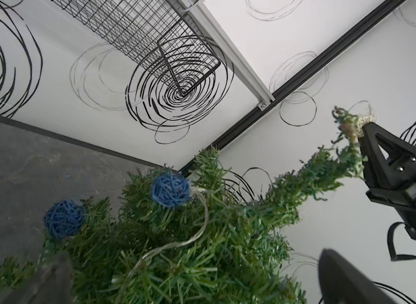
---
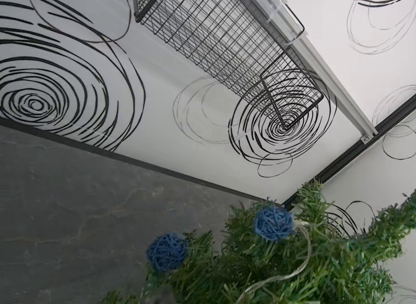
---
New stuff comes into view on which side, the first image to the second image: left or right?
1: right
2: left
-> 2
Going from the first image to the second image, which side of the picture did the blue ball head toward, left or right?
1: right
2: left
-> 1
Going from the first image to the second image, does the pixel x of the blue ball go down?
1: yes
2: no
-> 2
